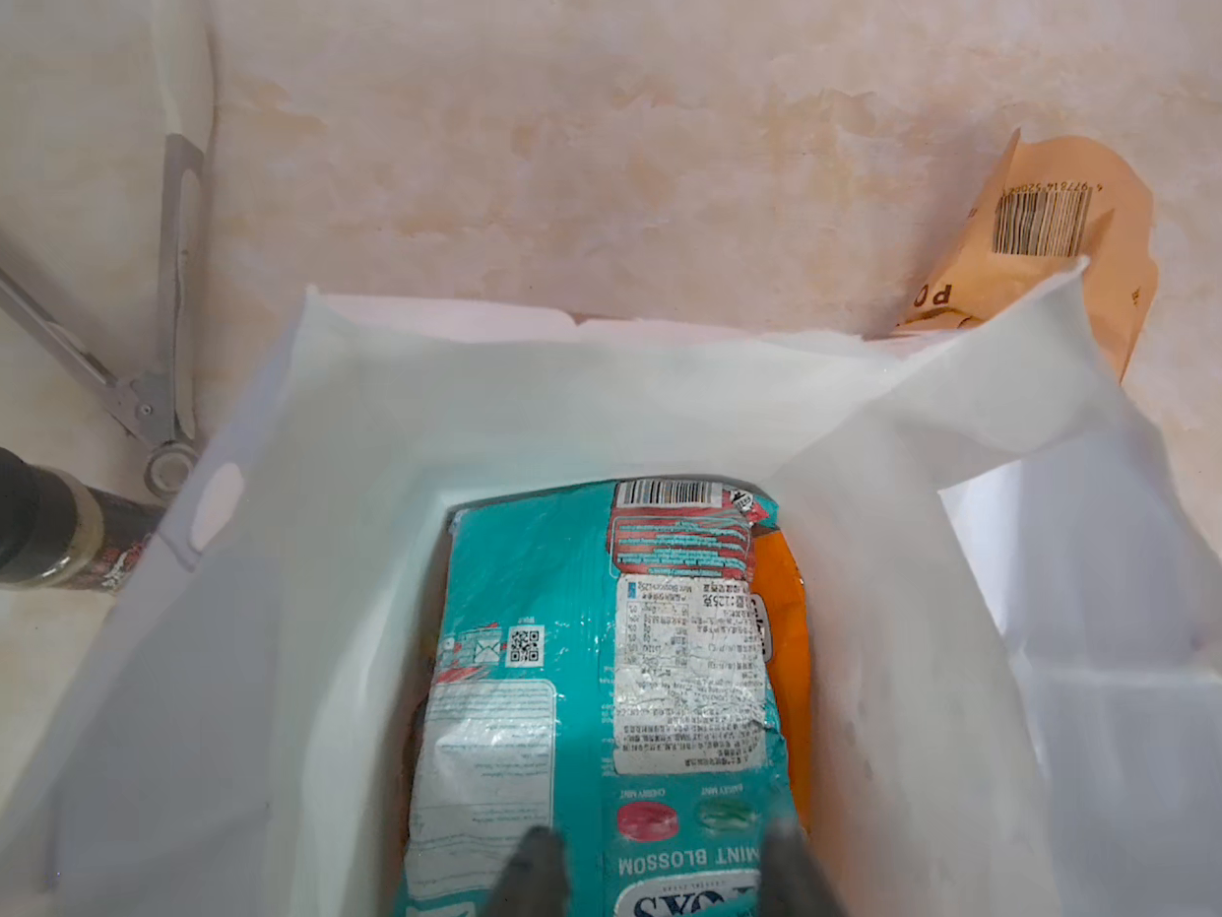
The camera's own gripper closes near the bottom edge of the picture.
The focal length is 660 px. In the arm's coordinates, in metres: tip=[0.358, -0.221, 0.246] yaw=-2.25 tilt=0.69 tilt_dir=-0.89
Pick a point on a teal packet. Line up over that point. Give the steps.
Teal packet: at (600, 729)
Going straight down, the gripper lands at: (586, 748)
Gap right in the image ≈ 0.003 m
Gap up in the image ≈ 0.005 m
Image right, in the arm's axes = (cos(yaw), sin(yaw)) = (cos(-2.25), sin(-2.25)) = (-0.628, -0.778)
Image up, in the arm's axes = (-sin(yaw), cos(yaw)) = (0.778, -0.628)
Move = gap right · image right + gap up · image up = 0.003 · (-0.628, -0.778) + 0.005 · (0.778, -0.628) = (0.002, -0.005) m
Goal = tip + move = (0.358, -0.221) + (0.002, -0.005) = (0.360, -0.226) m
Length of the move = √(0.002² + (-0.005)²) = 0.005 m
Lined up to begin with (within 0.02 m)? 0.005 < 0.02, so yes
